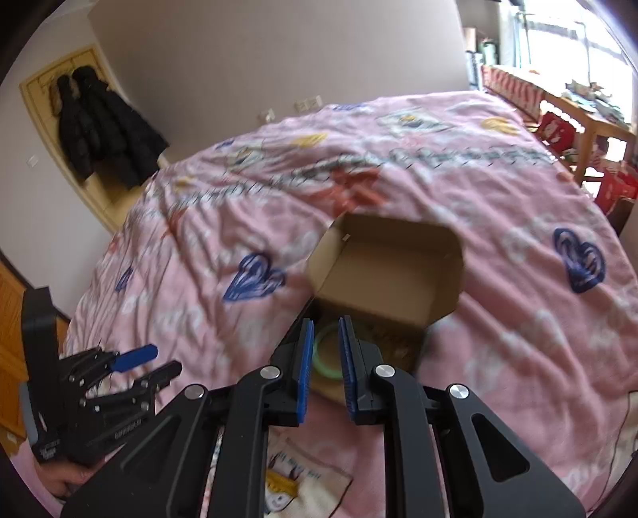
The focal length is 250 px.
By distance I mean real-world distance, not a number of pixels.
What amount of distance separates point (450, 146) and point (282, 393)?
588 millimetres

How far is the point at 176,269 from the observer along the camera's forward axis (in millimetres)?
493

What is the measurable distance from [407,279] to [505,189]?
0.287m

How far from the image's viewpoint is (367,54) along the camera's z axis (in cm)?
119.8

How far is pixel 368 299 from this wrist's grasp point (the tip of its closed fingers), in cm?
16.2

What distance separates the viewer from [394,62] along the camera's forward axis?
1.207 m

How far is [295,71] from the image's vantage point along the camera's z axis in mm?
1358

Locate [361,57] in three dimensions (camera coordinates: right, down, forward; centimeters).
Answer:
(27.4, -140.7, 122.4)

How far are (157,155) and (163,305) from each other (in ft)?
7.136

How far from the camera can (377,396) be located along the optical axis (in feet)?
0.231

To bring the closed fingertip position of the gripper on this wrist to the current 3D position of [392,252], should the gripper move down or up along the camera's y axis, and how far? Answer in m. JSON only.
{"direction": "up", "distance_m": 0.049}

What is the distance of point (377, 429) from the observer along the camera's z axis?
0.696 feet

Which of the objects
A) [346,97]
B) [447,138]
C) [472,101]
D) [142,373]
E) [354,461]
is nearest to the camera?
[354,461]

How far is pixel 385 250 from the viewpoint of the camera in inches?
12.44

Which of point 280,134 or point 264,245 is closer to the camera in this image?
point 264,245

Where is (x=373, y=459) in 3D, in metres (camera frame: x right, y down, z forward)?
(0.055, 0.207, 0.191)

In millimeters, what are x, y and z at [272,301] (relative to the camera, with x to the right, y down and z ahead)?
(-73, 58, 357)

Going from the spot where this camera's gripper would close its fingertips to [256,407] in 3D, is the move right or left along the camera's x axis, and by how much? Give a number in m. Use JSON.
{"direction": "left", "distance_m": 0.020}

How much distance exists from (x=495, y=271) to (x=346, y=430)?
0.272 metres

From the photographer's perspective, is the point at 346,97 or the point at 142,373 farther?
the point at 346,97

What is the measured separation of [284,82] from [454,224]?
1748 mm

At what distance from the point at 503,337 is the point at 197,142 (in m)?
2.428

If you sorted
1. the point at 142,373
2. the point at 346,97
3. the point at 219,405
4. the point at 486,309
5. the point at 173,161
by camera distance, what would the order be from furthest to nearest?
1. the point at 173,161
2. the point at 346,97
3. the point at 142,373
4. the point at 486,309
5. the point at 219,405

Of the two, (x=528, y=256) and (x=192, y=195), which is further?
(x=192, y=195)

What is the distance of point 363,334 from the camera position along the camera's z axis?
11.24 inches

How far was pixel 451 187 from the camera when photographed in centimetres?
38.2

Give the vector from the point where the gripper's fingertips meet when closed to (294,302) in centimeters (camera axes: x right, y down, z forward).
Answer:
(-4.0, 2.1, 21.5)
